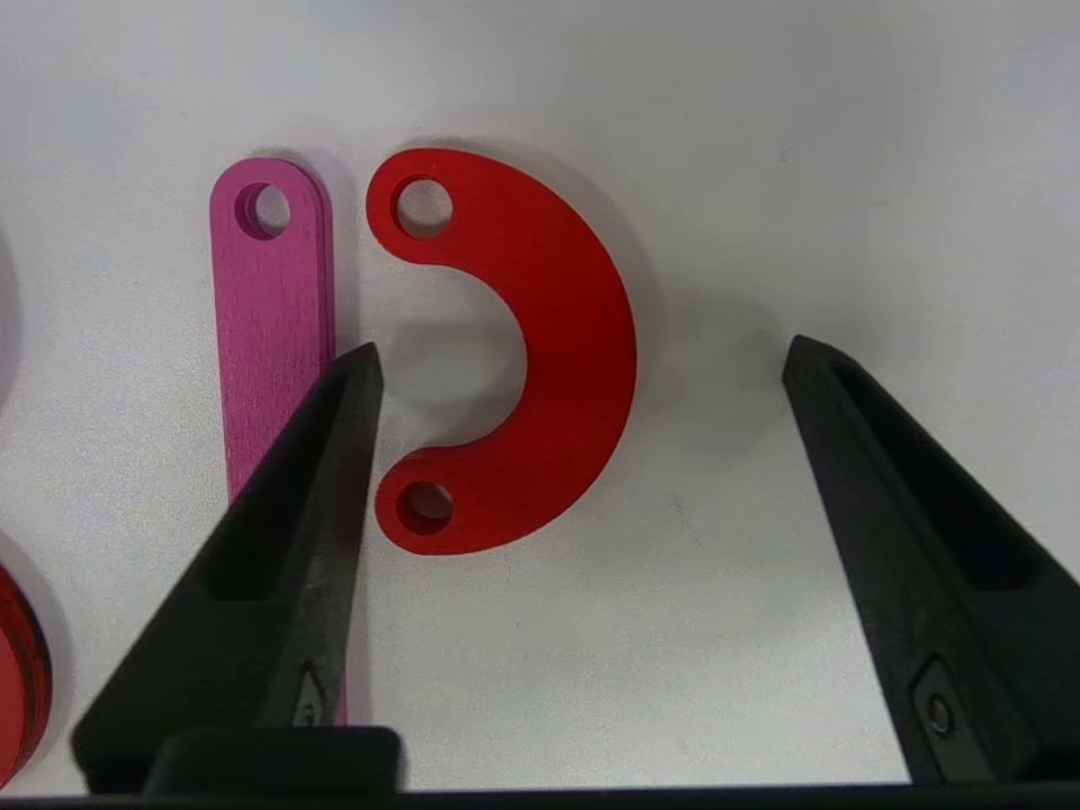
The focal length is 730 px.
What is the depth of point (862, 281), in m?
0.115
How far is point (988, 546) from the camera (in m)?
0.080
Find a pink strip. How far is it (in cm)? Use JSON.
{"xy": [272, 326], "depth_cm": 11.8}
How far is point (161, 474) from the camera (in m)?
0.131
